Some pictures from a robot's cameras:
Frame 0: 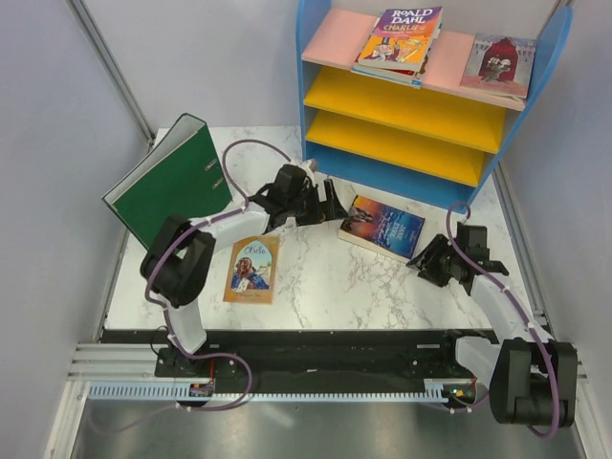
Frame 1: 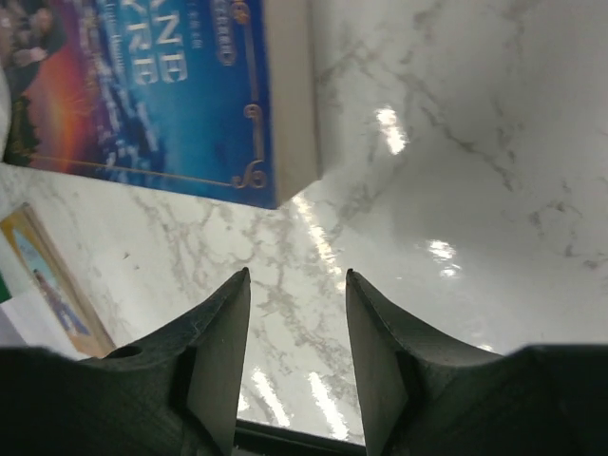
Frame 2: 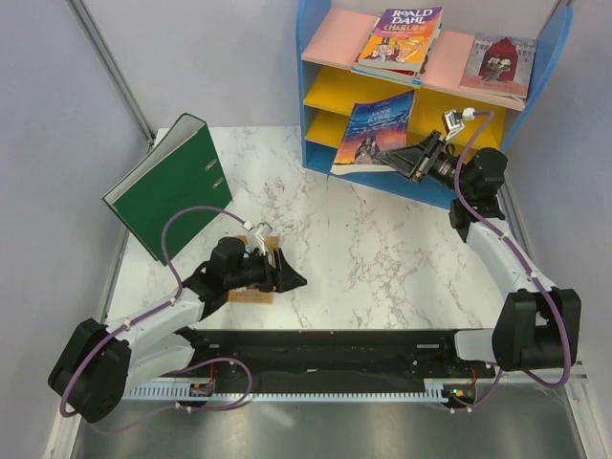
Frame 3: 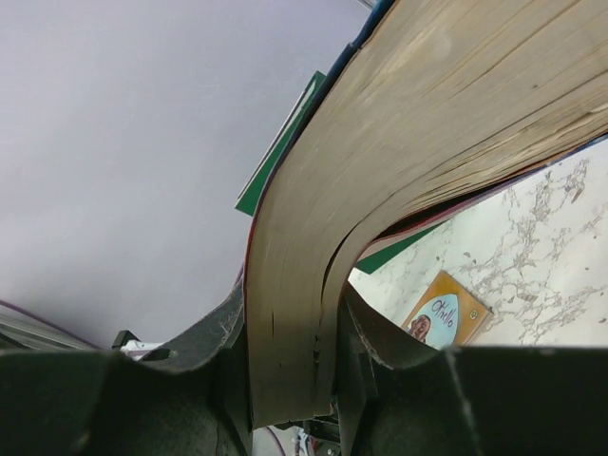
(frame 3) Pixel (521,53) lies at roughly 6.8 centimetres from the camera.
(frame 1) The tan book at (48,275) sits 42.8 centimetres from the camera.
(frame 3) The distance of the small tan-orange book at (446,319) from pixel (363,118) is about 52.6 centimetres.
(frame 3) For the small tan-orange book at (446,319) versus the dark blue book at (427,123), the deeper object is the small tan-orange book.
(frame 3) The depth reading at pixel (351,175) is 7.8 centimetres.
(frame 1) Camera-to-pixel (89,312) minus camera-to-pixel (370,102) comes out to 26.9 centimetres.
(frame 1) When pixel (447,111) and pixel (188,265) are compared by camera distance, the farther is pixel (188,265).
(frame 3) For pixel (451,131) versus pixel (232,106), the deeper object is pixel (232,106).
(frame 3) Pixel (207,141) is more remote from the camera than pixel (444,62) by 75.0 centimetres.
